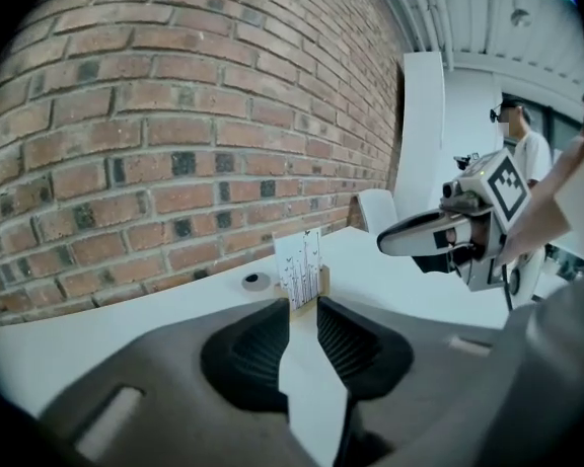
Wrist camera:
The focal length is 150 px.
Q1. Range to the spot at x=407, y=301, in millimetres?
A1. It's 253 mm away.

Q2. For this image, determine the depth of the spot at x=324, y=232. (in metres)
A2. 0.58 m from the camera.

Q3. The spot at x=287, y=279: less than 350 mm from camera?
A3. yes

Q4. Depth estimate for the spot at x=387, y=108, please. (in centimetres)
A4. 62 cm.

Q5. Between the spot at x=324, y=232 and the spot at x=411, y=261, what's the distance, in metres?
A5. 0.32 m or so.

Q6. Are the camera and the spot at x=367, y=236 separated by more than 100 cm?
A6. no

